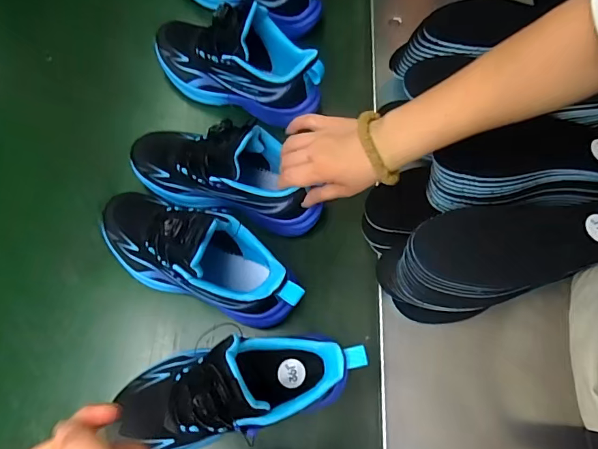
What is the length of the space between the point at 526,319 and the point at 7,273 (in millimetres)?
588

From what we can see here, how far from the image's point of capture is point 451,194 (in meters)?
0.429

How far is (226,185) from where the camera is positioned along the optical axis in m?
0.437

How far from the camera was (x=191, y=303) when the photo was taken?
48.8 centimetres

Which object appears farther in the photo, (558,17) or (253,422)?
(253,422)

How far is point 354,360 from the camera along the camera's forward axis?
366 millimetres

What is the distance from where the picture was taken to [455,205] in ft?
1.423

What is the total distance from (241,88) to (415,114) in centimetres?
24.0

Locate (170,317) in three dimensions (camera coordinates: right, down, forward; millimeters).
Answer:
(-140, 101, 483)

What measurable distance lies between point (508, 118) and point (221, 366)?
299mm

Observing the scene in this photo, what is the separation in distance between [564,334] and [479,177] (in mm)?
204

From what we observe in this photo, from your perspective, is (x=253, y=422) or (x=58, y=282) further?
(x=58, y=282)

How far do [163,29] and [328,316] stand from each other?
419 millimetres

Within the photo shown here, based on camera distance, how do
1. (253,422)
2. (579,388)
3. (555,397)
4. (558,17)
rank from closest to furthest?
(558,17)
(253,422)
(579,388)
(555,397)

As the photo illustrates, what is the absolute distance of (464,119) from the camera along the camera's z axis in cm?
35.2

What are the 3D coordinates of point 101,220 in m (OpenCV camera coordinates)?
(-0.214, -0.005, 0.482)

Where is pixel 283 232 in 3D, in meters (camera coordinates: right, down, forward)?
(-0.016, 0.009, 0.501)

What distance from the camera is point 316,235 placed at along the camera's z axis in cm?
50.9

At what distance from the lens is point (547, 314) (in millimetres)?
479

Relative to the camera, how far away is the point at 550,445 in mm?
450

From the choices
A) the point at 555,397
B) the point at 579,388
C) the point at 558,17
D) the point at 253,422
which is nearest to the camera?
the point at 558,17

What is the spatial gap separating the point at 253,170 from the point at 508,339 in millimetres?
355
